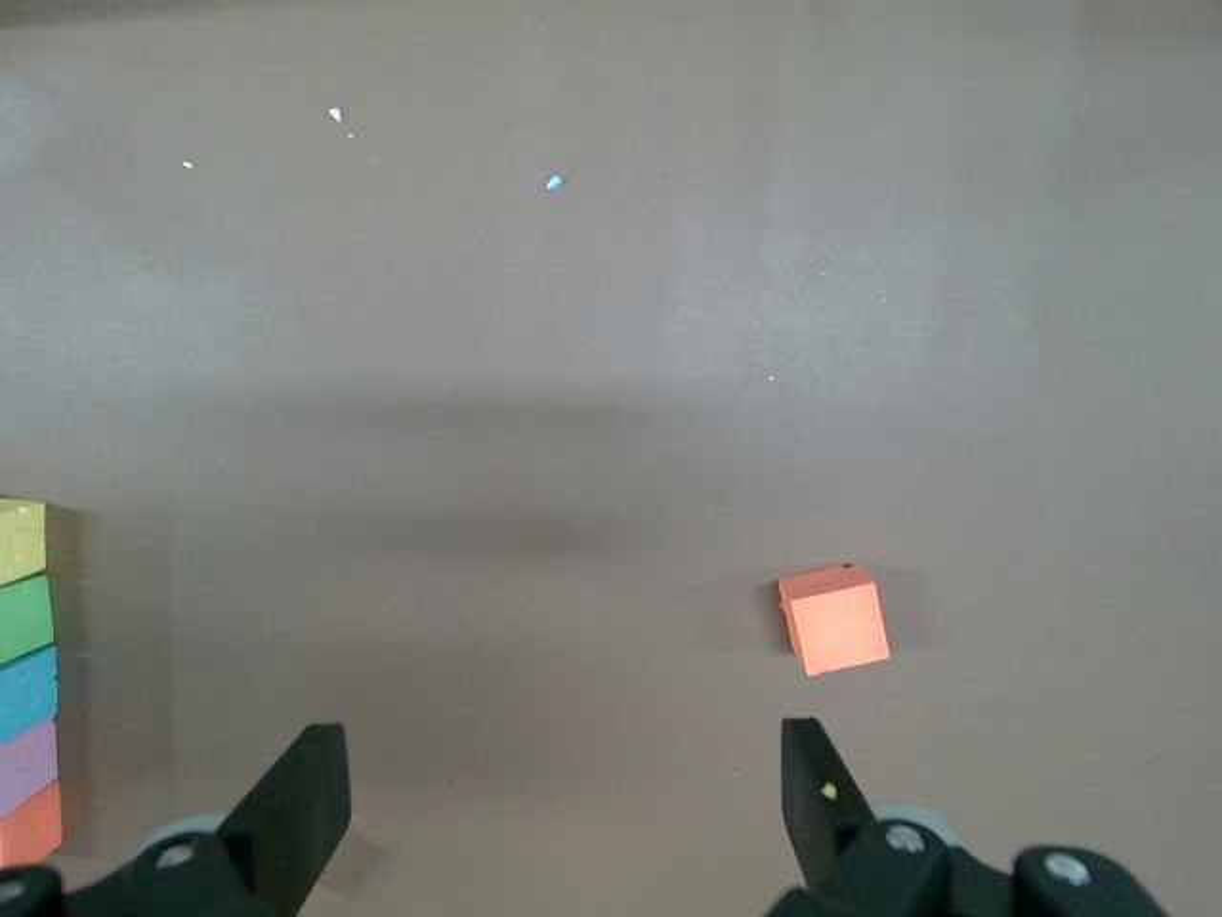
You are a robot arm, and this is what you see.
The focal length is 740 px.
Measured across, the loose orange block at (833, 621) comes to 0.07 metres.
